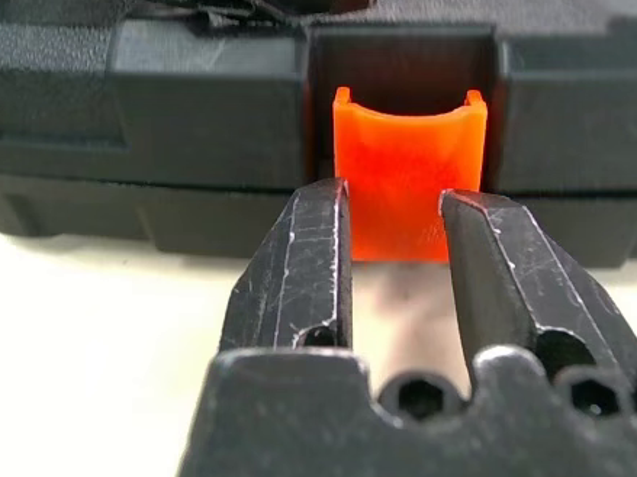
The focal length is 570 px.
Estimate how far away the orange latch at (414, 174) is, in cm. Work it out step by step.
Physical span ≈ 2.8 cm
Edges: (335, 173), (479, 176)
Apparent span = √((479 - 335)² + (176 - 173)²) = 144 px
Distance from the camera = focal length · physical span / apparent span = 570 · 2.8 / 144 = 11.1 cm
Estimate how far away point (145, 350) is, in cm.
12.6
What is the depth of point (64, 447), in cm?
10.8
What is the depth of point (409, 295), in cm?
13.2
